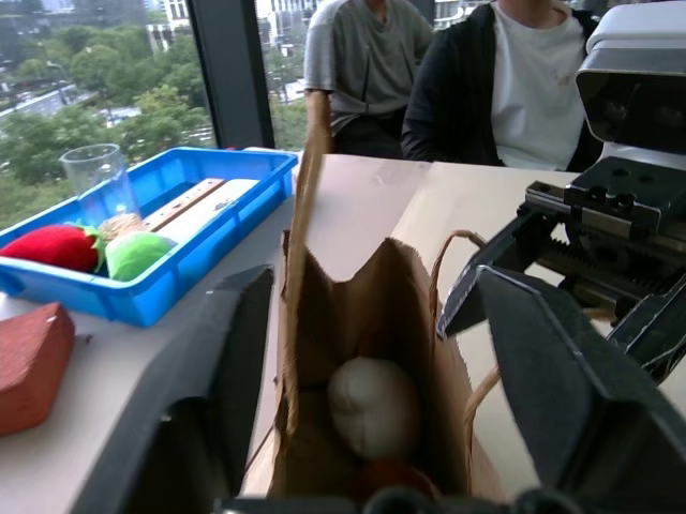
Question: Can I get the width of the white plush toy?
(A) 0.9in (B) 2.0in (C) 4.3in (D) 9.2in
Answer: (B)

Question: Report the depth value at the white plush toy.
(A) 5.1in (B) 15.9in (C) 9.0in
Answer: (C)

